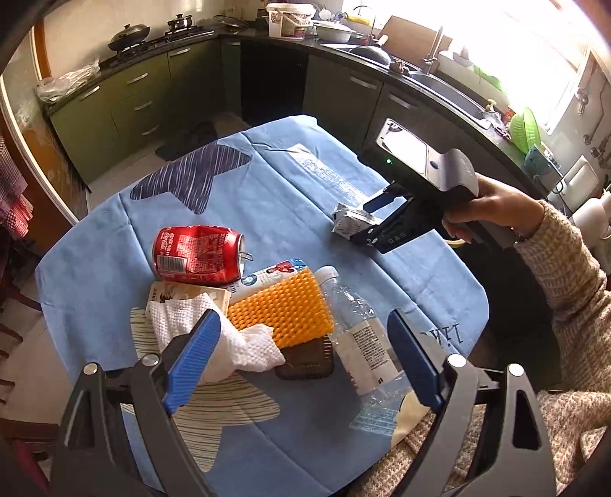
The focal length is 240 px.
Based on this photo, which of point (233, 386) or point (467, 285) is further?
point (467, 285)

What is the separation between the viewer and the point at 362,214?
332 mm

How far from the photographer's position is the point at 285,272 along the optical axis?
28.5cm

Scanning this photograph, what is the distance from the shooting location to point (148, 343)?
236 mm

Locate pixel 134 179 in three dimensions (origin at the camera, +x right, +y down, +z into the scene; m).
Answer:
(-1.177, -0.500, 1.280)

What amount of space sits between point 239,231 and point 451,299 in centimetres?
34.6

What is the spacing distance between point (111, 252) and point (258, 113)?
142.7 centimetres

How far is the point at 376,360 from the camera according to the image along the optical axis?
0.203 meters

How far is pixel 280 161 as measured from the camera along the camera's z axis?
407 millimetres

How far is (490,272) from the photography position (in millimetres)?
792

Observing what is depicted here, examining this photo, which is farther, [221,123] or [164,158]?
[221,123]

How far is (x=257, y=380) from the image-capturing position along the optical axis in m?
0.238

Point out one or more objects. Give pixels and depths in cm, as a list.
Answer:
- white paper towel (234, 349): 17.7 cm

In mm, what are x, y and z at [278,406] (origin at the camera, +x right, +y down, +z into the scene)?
(-28, 178, 224)

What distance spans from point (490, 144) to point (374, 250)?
2.046 feet

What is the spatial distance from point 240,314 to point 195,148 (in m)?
1.617

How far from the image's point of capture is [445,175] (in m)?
0.197

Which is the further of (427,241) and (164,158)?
(164,158)
